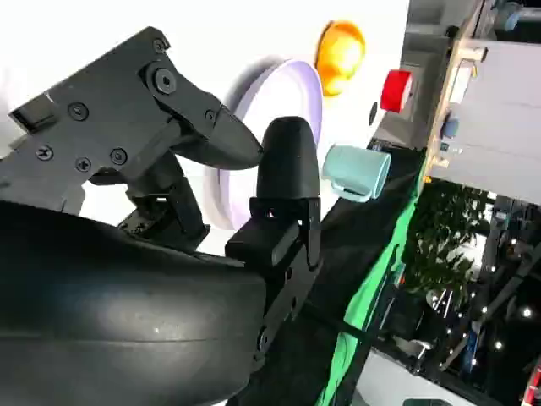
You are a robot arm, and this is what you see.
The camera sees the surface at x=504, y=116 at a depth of 187 cm.
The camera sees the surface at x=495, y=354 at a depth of 426 cm.
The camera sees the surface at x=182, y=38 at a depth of 22 cm.
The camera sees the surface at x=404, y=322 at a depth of 312 cm.
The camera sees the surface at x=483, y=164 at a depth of 214 cm.
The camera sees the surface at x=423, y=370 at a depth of 81 cm.
